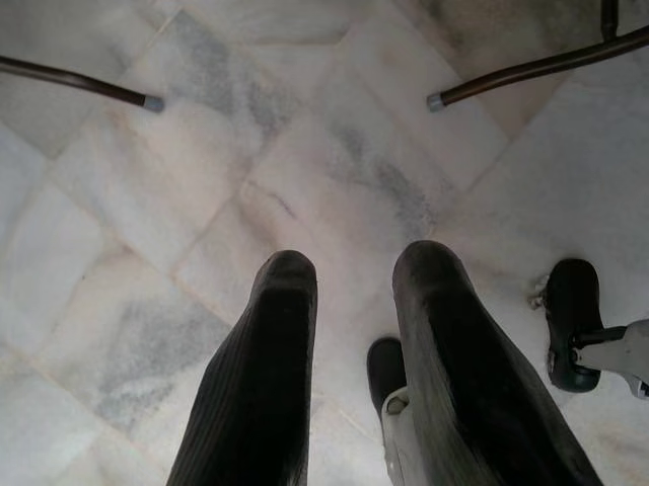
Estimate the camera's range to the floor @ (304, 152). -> 65.2 cm
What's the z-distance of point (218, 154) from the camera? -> 65.9 cm
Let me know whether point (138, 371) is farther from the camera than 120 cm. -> No
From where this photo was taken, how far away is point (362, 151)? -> 64.7 cm
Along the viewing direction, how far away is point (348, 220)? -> 64.4 cm
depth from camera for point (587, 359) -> 53.2 cm
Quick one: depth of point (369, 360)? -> 61.9 cm
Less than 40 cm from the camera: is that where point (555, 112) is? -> No
